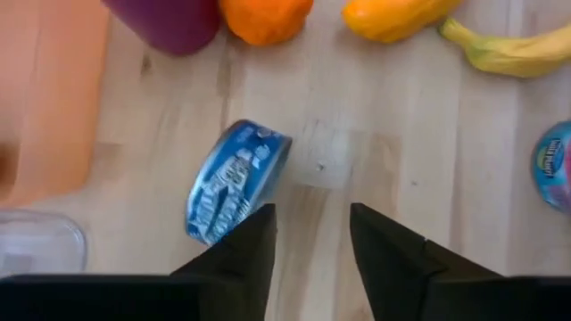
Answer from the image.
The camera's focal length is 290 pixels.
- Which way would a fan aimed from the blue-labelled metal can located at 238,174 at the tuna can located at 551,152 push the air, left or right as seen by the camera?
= right
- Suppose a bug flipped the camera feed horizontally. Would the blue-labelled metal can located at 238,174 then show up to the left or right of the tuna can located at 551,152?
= right
